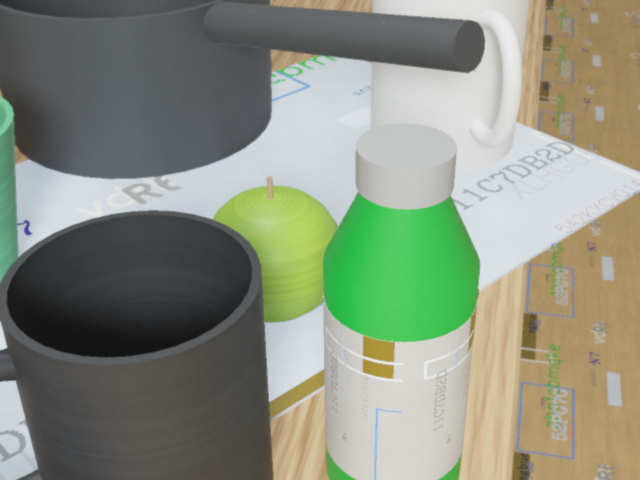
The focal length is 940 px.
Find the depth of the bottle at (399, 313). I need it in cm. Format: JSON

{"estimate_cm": 28.2}

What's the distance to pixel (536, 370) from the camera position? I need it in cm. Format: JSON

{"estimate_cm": 178.3}

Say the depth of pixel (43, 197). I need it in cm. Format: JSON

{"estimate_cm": 51.8}

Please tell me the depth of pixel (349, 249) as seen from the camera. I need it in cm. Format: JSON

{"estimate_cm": 28.6}

